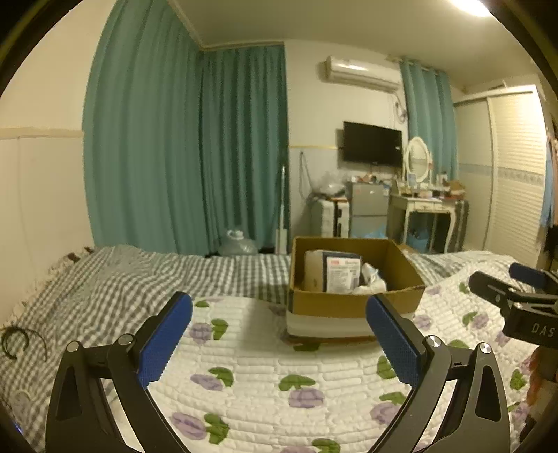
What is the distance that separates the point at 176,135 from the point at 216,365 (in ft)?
5.45

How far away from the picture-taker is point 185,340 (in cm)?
31.3

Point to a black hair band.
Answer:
[14, 343]

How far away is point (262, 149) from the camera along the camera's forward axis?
6.831 ft

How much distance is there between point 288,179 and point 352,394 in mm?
2056

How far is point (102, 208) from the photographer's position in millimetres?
721

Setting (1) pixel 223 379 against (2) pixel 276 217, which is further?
(2) pixel 276 217

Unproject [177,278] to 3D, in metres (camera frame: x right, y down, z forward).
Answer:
(-0.249, 0.110, 0.492)

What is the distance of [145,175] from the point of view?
1068 mm

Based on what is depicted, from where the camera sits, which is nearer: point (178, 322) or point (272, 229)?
point (178, 322)

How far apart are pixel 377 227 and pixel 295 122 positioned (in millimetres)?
1308

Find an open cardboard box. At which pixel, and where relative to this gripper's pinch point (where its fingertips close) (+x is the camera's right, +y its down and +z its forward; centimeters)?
[352,303], offset (10.2, 5.9, 13.7)

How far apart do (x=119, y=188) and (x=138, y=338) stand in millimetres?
1103

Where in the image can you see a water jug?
(237, 242)

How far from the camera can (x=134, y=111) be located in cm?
84.9

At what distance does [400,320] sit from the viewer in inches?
2.97

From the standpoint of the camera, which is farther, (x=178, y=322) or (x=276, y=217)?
(x=276, y=217)

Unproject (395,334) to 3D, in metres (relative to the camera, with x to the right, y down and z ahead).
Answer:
(0.049, 0.041, 0.072)

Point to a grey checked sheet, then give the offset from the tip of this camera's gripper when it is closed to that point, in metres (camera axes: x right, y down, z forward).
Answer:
(115,279), offset (-0.338, 0.059, 0.220)

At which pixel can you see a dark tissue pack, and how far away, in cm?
(340, 275), 35.2 cm

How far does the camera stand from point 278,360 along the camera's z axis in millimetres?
285

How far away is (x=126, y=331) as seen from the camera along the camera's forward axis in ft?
0.86
